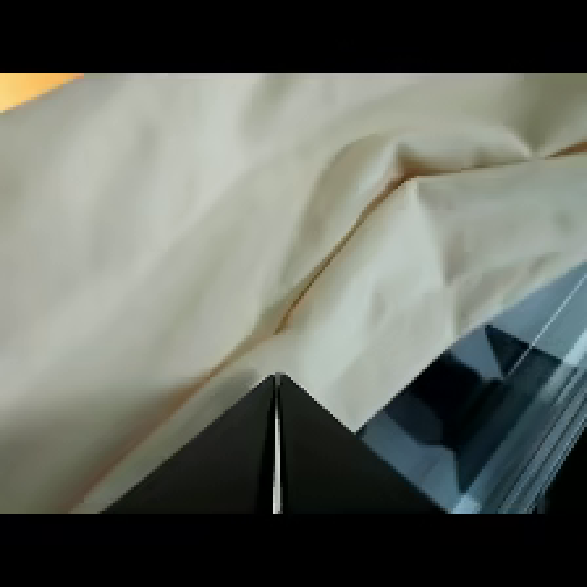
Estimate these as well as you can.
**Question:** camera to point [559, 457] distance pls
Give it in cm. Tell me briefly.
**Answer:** Along the camera's viewing axis, point [559, 457] is 59.3 cm out.

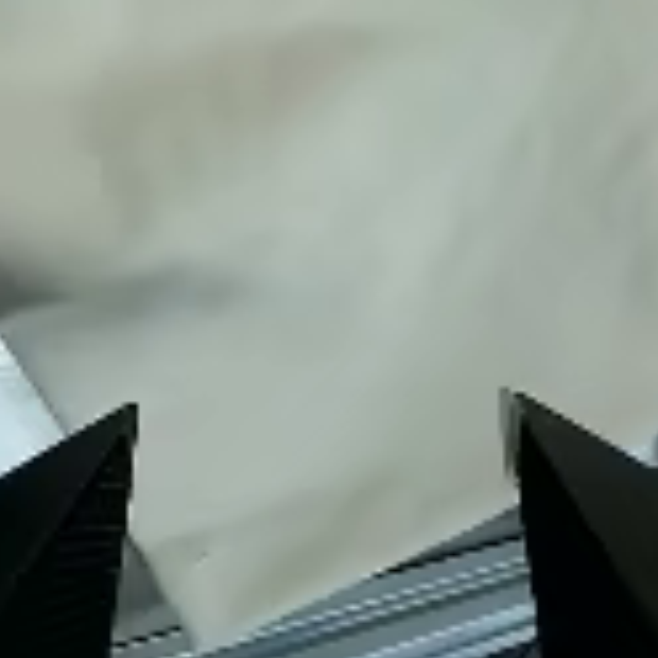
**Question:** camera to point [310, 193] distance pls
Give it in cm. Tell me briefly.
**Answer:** Along the camera's viewing axis, point [310, 193] is 19.2 cm out.

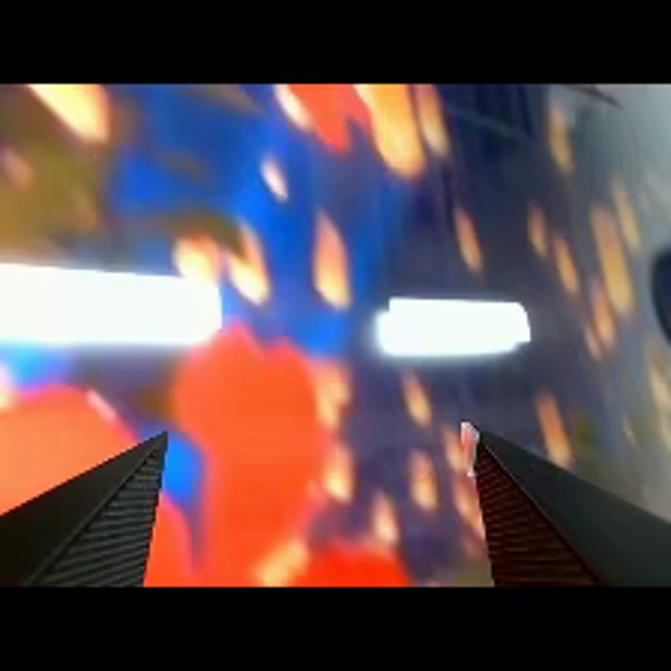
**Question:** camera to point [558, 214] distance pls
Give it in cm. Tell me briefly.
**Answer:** Along the camera's viewing axis, point [558, 214] is 65.2 cm out.

